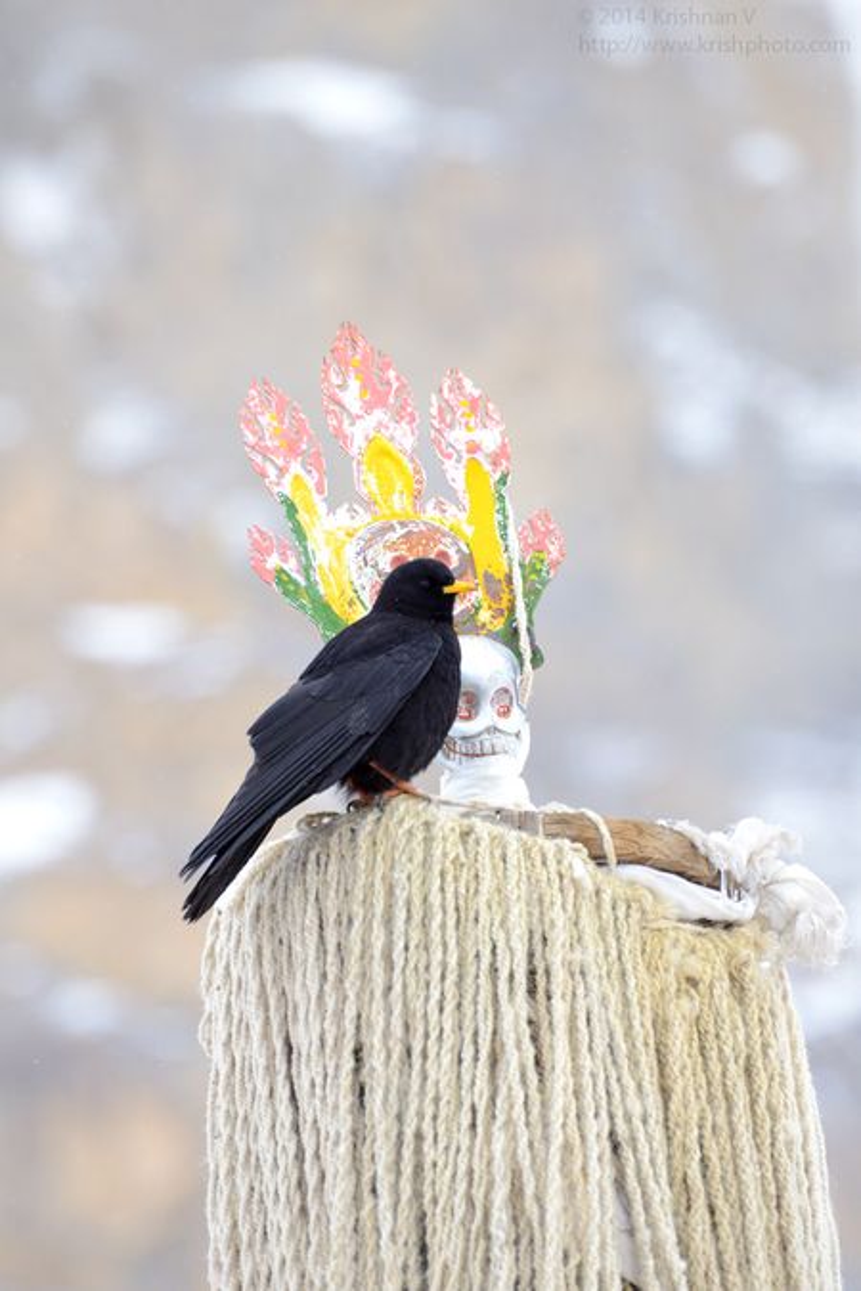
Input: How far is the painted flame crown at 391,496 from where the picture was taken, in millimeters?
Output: ~2224mm
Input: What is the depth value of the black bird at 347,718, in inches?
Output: ~77.8in
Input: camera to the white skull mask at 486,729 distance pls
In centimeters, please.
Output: ~218.3cm
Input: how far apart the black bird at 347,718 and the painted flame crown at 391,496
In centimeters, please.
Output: ~30.9cm
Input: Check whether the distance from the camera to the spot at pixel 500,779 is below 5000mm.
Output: yes
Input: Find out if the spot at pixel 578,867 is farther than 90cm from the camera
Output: yes
